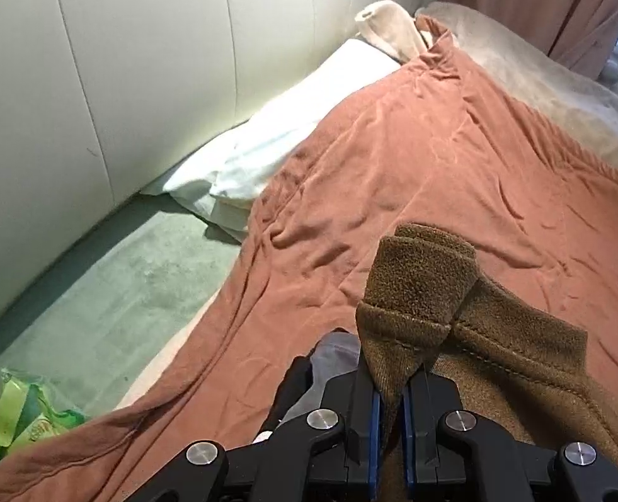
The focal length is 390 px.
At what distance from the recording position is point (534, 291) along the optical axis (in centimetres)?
48.8

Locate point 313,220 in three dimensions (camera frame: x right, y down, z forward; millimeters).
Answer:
(5, -33, 429)

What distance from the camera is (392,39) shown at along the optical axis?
649 mm

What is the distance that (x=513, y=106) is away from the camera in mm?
723

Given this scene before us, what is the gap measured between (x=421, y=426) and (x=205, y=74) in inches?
18.75

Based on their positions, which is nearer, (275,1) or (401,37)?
(275,1)

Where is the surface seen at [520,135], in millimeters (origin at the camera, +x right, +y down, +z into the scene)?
(448, -254, 718)

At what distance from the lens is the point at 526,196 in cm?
65.6

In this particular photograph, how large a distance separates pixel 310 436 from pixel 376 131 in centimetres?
44.0

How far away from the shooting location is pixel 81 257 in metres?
0.41

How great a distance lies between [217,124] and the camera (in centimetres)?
50.5

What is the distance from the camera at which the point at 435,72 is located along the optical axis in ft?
2.08

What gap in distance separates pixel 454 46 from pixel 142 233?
658 mm

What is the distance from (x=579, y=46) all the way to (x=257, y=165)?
134.6 centimetres

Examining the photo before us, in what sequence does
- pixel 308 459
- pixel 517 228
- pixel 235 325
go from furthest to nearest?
pixel 517 228 > pixel 235 325 > pixel 308 459

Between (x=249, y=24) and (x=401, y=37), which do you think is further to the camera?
(x=401, y=37)

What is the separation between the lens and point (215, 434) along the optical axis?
29.8 centimetres

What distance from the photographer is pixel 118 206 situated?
1.434ft

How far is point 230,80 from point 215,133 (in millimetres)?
76

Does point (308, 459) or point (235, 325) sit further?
point (235, 325)

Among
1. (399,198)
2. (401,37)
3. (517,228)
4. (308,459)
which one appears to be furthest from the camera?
(401,37)

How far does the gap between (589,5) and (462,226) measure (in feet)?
4.11

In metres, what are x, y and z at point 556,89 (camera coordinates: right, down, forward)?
(0.653, -0.447, 0.828)
